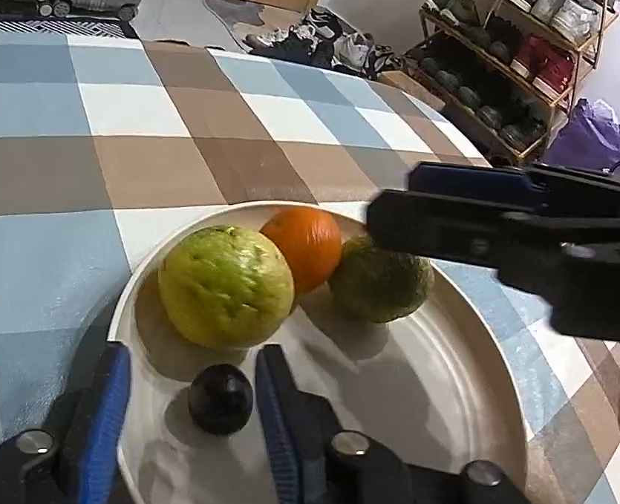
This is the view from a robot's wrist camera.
Which is nearer to us in this shot, pixel 66,318 or pixel 79,180?
Answer:
pixel 66,318
Find the distance between pixel 354,53 and pixel 66,318. Give it in mm. No need to be exact. Just the number.
Answer:
1903
Pixel 500,49 vs pixel 107,382: is the first one nearer the camera?
Answer:
nope
does pixel 465,447 sit closer to the lens than pixel 354,53 does
Answer:
yep
How far into the scene is pixel 339,164, counting from the camera (mm)? No need to be exact. Just the number.
Answer:
338
Please give distance of pixel 79,180 from pixel 339,164. Give it in mm. No need to be exact. Just the number.
Answer:
191
